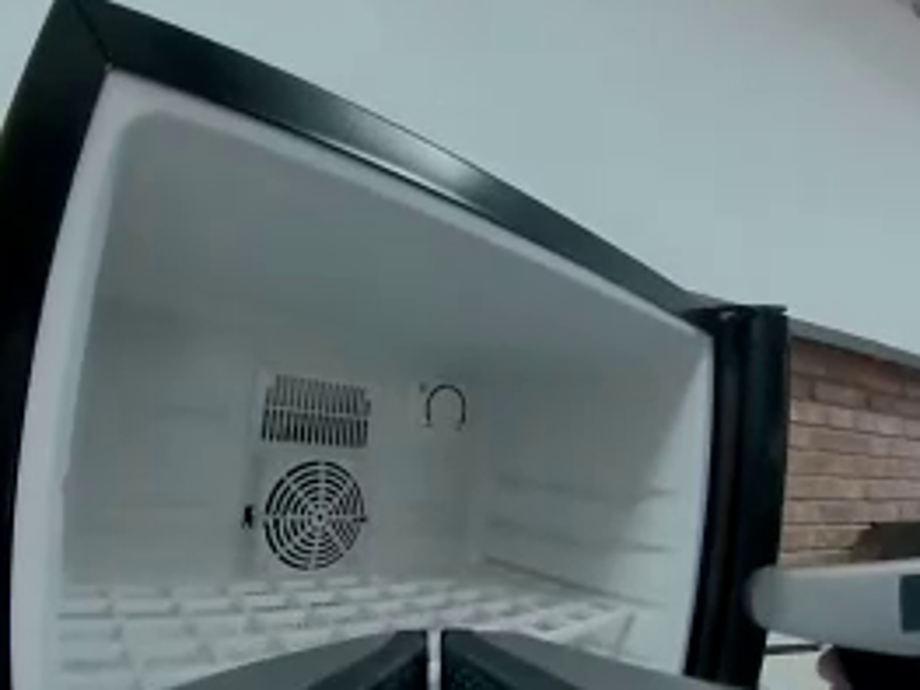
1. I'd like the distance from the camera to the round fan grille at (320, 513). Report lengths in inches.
14.6
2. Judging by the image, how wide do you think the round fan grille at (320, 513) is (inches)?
3.1
